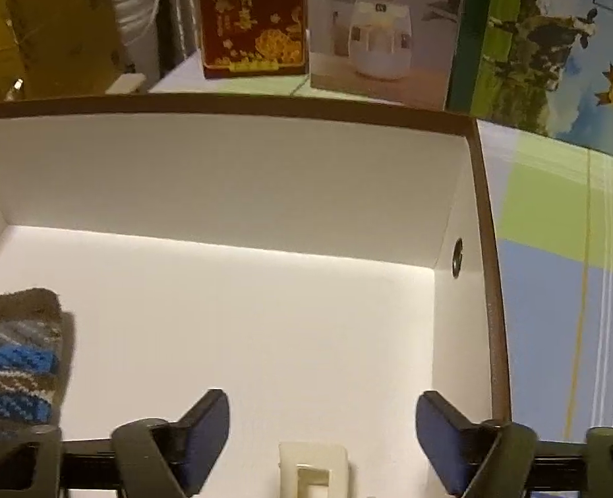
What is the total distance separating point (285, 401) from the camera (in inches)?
9.89

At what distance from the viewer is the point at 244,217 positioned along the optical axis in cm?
30.2

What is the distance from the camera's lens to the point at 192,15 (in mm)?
1383

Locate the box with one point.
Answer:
[218,106]

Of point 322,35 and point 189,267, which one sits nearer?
point 189,267

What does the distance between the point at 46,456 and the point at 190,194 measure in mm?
233

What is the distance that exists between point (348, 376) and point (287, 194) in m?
0.108

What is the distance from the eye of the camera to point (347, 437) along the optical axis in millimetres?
236

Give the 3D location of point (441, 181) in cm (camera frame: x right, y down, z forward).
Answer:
(7.2, -3.6, 25.5)

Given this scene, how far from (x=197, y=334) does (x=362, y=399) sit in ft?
0.336

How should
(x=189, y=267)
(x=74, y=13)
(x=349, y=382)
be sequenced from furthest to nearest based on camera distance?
(x=74, y=13), (x=189, y=267), (x=349, y=382)

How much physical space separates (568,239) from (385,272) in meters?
0.146

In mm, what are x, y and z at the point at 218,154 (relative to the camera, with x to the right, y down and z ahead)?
(-49, -53, 268)

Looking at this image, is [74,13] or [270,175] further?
[74,13]

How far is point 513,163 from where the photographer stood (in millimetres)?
387

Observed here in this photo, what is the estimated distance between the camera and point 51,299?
0.880 feet

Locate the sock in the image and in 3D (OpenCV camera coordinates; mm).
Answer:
(7, 353), at (-172, 57, 240)

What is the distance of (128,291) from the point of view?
0.302 meters

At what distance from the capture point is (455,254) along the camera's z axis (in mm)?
242
